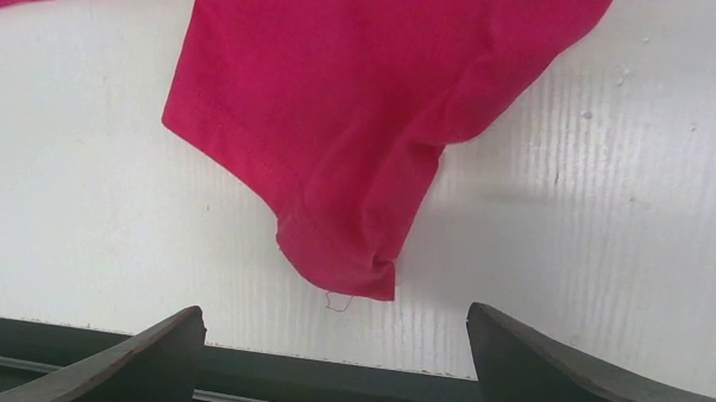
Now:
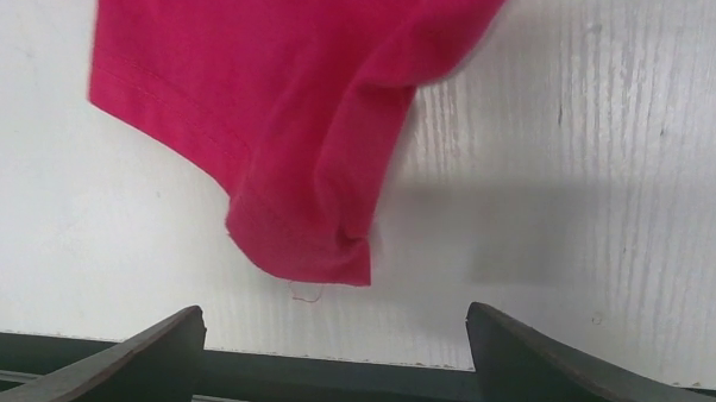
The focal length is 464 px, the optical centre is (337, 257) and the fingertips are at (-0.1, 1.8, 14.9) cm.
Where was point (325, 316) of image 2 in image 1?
[346, 325]
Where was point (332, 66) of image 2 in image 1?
[382, 121]
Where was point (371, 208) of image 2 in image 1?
[403, 238]
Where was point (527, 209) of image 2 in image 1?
[524, 249]
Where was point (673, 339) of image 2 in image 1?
[633, 359]
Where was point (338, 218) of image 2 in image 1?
[376, 244]
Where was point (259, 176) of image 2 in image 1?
[314, 204]
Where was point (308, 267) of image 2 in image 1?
[345, 281]
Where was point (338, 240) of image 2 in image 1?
[373, 262]
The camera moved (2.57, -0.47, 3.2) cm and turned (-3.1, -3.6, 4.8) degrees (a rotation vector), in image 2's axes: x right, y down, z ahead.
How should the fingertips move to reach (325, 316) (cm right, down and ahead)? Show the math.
Same point in image 1: (346, 325)
Lens distortion: small
Without the rotation = (346, 325) rotated by (3.1, 3.6, -4.8) degrees = (380, 298)
Parallax in x = 380 - 325 = 55 px
Pixels from centre = 380 - 337 = 43 px
Depth = (focal length * move right - pixels from centre * move ahead) / parallax = (464 * 2.57 - 43 * 3.2) / 55 = (1192.48 - 137.6) / 55 = 1054.88 / 55 = 19.2 cm
Right of the camera = (x - centre x) * depth / focal length = (325 - 337) * 19.2 / 464 = -0.5 cm
Down from the camera = (y - centre y) * depth / focal length = (316 - 257) * 19.2 / 464 = 2.4 cm
Offset = (right, down, depth) - fingertips = (-0.5, 2.4, 19.2) - (-0.1, 1.8, 14.9) = (-0.4, 0.6, 4.3) cm
Would closing now pinch that exact spot? no
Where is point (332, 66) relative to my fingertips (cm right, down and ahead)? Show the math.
Same point in image 1: (382, 121)
Lens distortion: small
Without the rotation = (382, 121) rotated by (3.1, 3.6, -4.8) degrees = (400, 88)
Parallax in x = 400 - 332 = 68 px
Pixels from centre = 400 - 337 = 63 px
Depth = (focal length * move right - pixels from centre * move ahead) / parallax = (464 * 2.57 - 63 * 3.2) / 68 = (1192.48 - 201.6) / 68 = 990.88 / 68 = 14.6 cm
Right of the camera = (x - centre x) * depth / focal length = (332 - 337) * 14.6 / 464 = -0.2 cm
Down from the camera = (y - centre y) * depth / focal length = (66 - 257) * 14.6 / 464 = -6.0 cm
Offset = (right, down, depth) - fingertips = (-0.2, -6.0, 14.6) - (-0.1, 1.8, 14.9) = (-0.1, -7.8, -0.3) cm
Would closing now pinch that exact spot? no
